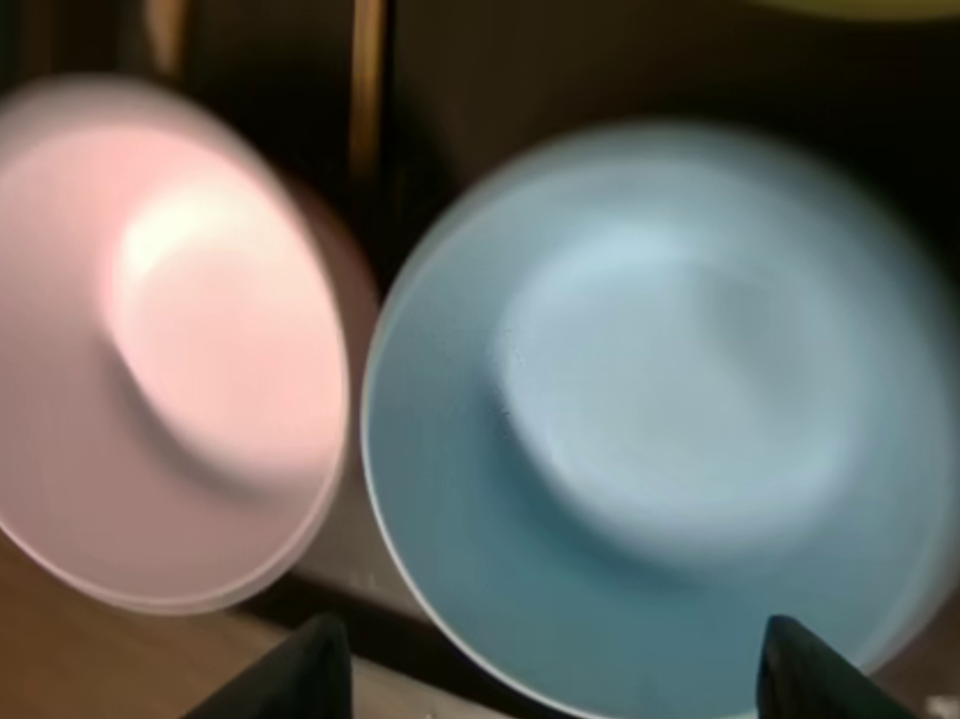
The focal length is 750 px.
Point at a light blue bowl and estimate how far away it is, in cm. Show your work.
Position in the image: (677, 424)
Edges: (390, 545), (949, 303)
Size in pixels = √((949 − 390)² + (545 − 303)²) = 609 px
True size ≈ 14.6 cm
Depth = focal length × true size / size in pixels = 750 × 14.6 / 609 = 18.0 cm
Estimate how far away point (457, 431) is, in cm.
19.3
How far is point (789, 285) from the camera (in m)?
0.18
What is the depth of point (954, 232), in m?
0.17
